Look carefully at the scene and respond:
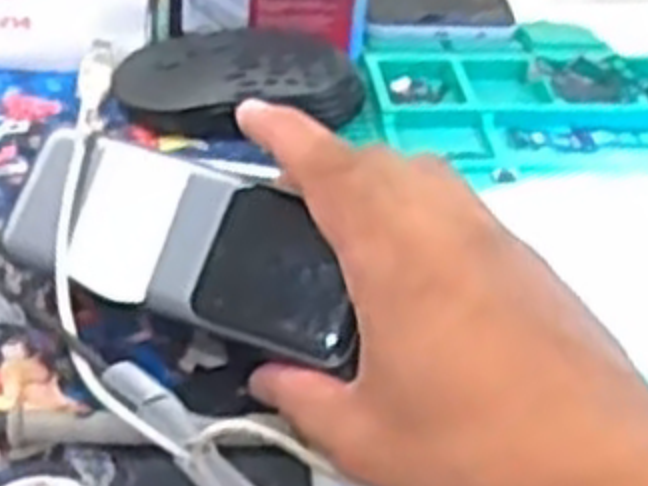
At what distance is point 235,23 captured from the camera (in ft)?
2.07

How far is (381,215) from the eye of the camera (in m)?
0.41

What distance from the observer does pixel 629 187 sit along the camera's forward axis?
0.60 m

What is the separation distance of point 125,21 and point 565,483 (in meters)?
0.33

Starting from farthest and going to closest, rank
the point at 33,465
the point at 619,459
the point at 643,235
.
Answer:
1. the point at 643,235
2. the point at 33,465
3. the point at 619,459

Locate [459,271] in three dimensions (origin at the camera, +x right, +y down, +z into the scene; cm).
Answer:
(3.7, 0.8, 39.2)

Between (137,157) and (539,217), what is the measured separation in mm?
193

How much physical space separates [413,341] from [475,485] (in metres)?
0.04

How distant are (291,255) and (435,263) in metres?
0.07

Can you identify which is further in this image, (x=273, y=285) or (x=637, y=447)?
(x=273, y=285)

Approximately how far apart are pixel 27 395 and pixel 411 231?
0.495ft

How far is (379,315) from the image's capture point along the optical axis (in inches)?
15.68

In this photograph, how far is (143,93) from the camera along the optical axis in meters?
0.60

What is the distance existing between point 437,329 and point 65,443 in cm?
13.4

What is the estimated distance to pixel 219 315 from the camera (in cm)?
44.8

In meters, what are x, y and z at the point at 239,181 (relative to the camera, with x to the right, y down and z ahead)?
(-0.028, -0.020, 0.456)

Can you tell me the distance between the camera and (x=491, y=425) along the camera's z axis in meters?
0.38

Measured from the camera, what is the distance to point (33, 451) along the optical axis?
0.44m

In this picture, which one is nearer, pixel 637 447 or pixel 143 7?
pixel 637 447

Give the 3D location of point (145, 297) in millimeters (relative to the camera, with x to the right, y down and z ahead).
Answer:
(-58, 18, 453)

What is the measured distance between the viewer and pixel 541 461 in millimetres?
370

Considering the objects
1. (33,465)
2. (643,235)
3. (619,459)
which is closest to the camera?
(619,459)
